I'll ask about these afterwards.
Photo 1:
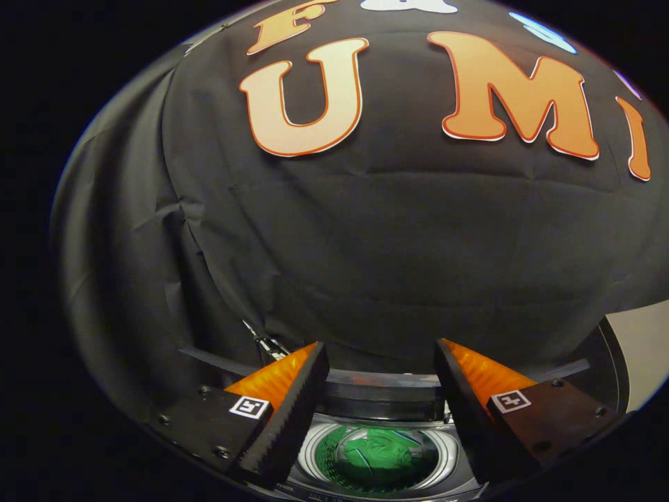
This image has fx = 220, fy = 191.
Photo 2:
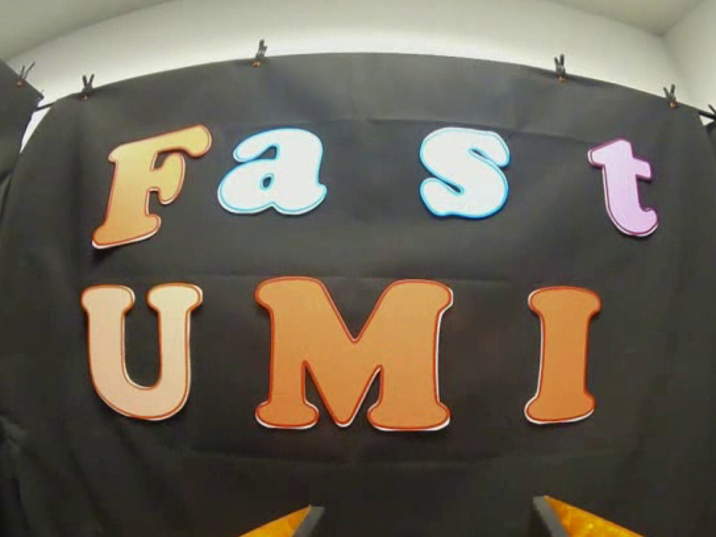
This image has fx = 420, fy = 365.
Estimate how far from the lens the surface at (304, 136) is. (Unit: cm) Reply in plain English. Around 91.3 centimetres.
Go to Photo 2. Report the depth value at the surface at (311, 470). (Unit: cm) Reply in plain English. Looks like 72.3 centimetres.
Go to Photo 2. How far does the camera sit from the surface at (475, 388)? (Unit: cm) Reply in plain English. The depth is 74.3 centimetres.
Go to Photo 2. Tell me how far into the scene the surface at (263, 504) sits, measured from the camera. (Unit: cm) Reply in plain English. That's 71.1 centimetres.
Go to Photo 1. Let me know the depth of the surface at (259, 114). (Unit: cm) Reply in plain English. The camera is 40.3 centimetres from the surface at (259, 114).
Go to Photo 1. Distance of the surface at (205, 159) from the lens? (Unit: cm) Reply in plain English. About 48.6 centimetres from the camera.
